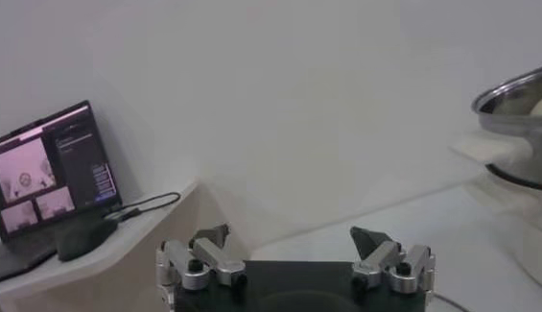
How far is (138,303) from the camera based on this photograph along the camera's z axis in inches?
32.97

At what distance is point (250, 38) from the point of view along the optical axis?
65.8 cm

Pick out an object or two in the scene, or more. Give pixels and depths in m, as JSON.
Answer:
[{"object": "laptop", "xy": [48, 169], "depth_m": 0.750}]

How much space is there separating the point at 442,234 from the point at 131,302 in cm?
77.3

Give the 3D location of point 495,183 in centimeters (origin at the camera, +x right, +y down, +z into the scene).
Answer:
(25.7, 3.2, 35.2)

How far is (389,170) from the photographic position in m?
0.674

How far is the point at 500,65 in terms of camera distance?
59.6 cm

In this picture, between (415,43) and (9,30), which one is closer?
(415,43)

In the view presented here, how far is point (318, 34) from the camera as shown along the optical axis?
63.6 centimetres

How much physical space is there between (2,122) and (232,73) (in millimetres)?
590

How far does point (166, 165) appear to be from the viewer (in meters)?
0.745

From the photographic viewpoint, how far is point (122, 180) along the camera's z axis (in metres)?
0.768

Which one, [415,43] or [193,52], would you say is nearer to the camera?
[415,43]

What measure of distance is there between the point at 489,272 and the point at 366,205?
0.986 feet

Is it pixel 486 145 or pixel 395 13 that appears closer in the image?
pixel 486 145

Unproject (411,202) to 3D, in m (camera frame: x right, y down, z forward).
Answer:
(0.301, 0.099, 0.669)

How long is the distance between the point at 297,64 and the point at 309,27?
0.252 feet

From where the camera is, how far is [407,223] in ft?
1.975
